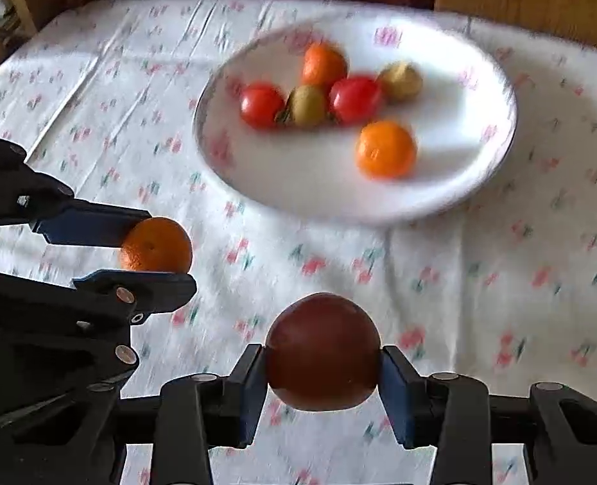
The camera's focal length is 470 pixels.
- The point at (220,423) — depth?
A. 0.028 meters
B. 0.042 meters
C. 0.063 meters
D. 0.093 meters
- D
- Check: the point at (543,170) nearer than 0.5 meters to camera?
A. Yes
B. No
- A
- What depth would a depth sensor at the camera report for the point at (382,324)?
A. 0.216 meters
B. 0.150 meters
C. 0.104 meters
- A
